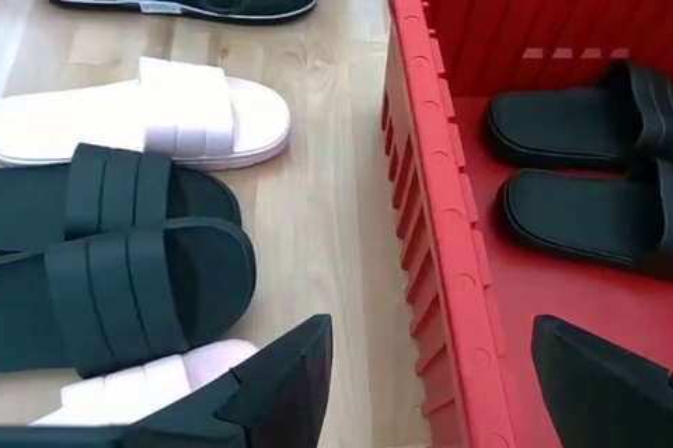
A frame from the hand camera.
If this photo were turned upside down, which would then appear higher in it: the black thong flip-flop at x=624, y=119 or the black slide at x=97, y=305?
the black slide
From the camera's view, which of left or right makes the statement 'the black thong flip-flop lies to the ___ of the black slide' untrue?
left
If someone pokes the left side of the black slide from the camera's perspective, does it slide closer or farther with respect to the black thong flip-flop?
closer
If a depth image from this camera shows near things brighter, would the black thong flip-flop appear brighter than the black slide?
no
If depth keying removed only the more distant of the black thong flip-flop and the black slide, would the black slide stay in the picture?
yes
